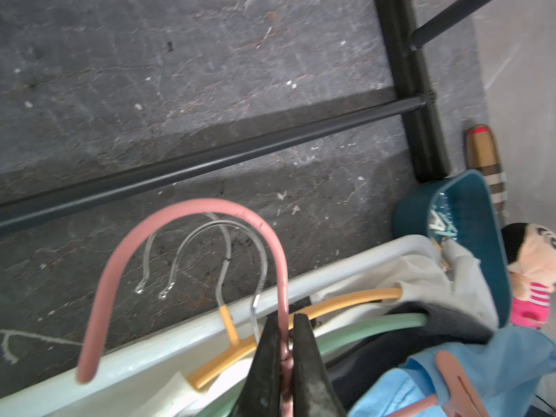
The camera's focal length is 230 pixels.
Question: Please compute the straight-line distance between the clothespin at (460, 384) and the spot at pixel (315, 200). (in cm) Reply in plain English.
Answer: distance from the clothespin at (460, 384) to the spot at pixel (315, 200) is roughly 19.5 centimetres

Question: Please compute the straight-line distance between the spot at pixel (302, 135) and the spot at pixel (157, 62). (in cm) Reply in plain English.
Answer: distance from the spot at pixel (302, 135) to the spot at pixel (157, 62) is roughly 15.2 centimetres

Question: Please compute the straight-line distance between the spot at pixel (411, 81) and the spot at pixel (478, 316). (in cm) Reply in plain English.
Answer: distance from the spot at pixel (411, 81) to the spot at pixel (478, 316) is roughly 29.5 centimetres

